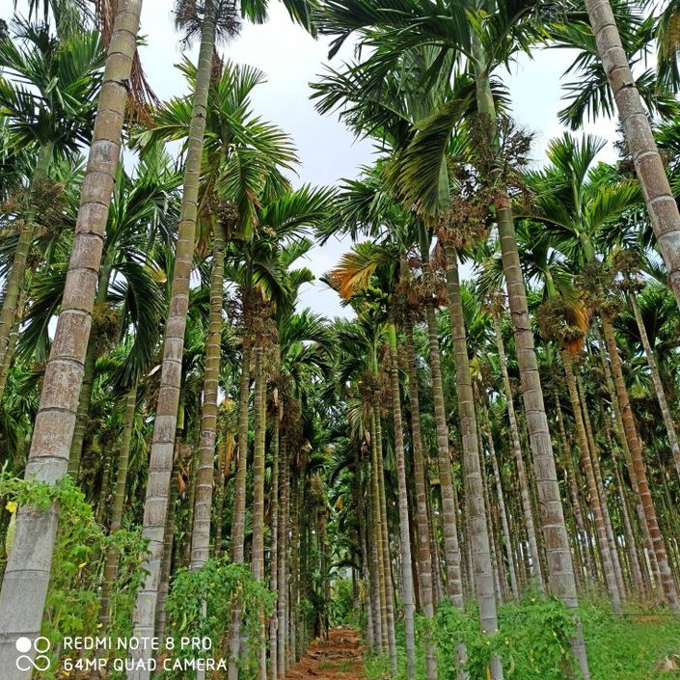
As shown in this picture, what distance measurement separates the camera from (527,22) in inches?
275

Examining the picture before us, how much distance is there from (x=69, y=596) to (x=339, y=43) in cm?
728

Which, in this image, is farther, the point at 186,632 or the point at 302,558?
the point at 302,558

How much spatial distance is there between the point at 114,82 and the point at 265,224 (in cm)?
684

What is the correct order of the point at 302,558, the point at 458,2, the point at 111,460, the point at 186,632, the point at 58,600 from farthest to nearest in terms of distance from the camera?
the point at 302,558 → the point at 111,460 → the point at 458,2 → the point at 186,632 → the point at 58,600

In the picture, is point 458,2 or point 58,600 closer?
point 58,600

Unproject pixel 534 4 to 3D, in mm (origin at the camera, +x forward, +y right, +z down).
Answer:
(6602, 2367, -4077)

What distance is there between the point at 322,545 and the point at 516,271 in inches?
1121

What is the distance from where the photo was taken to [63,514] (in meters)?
3.19

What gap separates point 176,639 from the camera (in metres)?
5.41

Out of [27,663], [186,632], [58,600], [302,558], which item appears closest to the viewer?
[27,663]

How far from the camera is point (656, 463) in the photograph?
26.3m

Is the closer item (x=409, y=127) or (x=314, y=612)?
(x=409, y=127)

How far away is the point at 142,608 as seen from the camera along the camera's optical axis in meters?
4.96

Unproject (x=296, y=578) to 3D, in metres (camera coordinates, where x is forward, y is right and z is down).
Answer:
(21.44, -1.72, 9.46)

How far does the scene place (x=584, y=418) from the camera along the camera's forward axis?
60.0ft

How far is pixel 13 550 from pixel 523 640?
4.86 meters

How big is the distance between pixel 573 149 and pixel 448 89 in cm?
549

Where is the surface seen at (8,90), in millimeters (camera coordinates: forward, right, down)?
(9110, -5562, -4188)

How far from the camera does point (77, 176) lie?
444 inches

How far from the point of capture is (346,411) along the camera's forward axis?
20.5m

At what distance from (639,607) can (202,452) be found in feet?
49.2

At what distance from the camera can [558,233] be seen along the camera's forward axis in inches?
541
